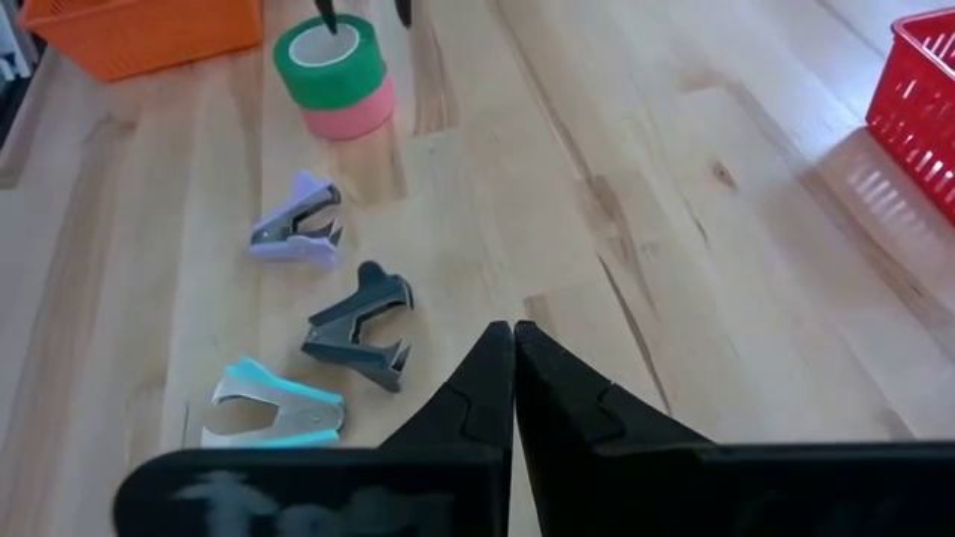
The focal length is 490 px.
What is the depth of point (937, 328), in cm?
21.2
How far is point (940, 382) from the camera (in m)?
0.20
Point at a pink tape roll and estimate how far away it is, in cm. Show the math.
Position in the image: (343, 124)
Edge pixels: (312, 131), (393, 97)
Apparent size = √((393 − 312)² + (131 − 97)²) = 88 px
Actual size ≈ 5.6 cm
Depth = focal length × actual size / apparent size = 490 × 5.6 / 88 = 31.2 cm
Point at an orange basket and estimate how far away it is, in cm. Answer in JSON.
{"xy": [124, 38], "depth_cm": 34.3}
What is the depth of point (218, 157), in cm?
31.4
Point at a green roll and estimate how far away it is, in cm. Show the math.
Position in the image: (330, 66)
Edge pixels: (282, 77), (378, 47)
Apparent size = √((378 − 282)² + (77 − 47)²) = 101 px
Actual size ≈ 5.8 cm
Depth = focal length × actual size / apparent size = 490 × 5.8 / 101 = 28.1 cm
